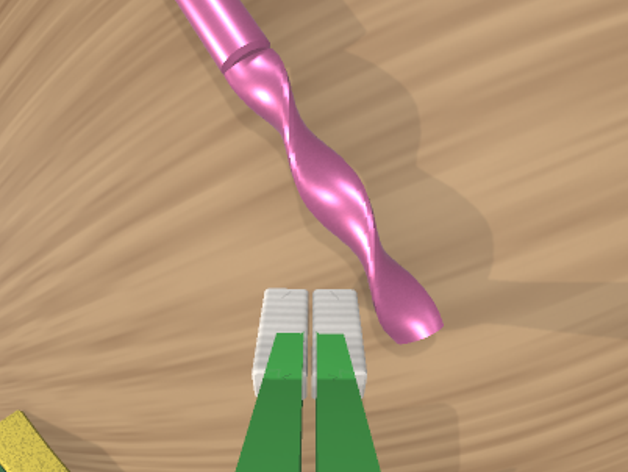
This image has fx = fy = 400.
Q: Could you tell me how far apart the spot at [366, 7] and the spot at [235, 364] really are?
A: 9.5 centimetres.
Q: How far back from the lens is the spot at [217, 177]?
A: 9.4 centimetres.
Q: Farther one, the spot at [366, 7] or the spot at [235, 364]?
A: The spot at [235, 364].
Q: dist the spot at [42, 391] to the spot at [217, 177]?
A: 14.2 centimetres.
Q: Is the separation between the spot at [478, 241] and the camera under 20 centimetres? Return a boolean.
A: True
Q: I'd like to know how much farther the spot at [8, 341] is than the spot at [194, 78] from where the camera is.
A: 5.7 centimetres.
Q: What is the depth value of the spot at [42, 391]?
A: 14.6 centimetres.
